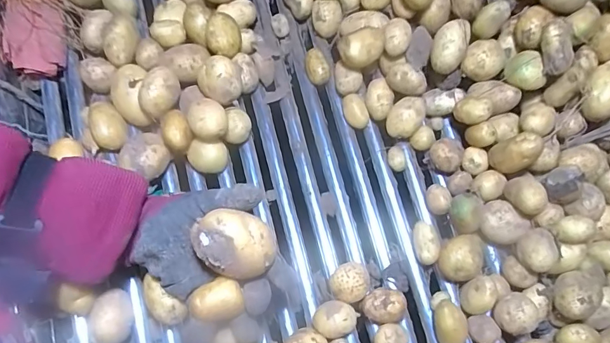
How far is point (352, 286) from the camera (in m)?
0.419
